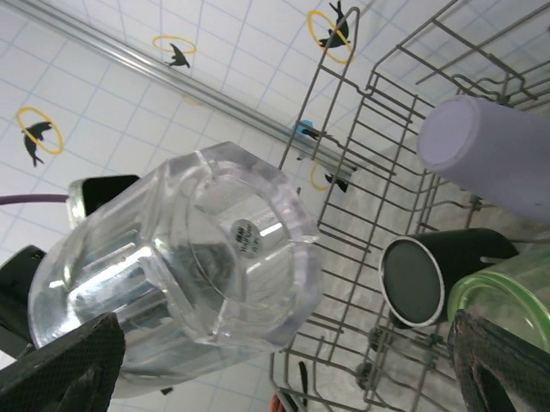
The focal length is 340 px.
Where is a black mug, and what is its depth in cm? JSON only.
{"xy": [423, 265], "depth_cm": 28.1}
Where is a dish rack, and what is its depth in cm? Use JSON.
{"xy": [388, 180], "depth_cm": 48.6}
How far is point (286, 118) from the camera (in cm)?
78.9
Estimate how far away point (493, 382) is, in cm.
8.0
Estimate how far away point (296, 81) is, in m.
0.652
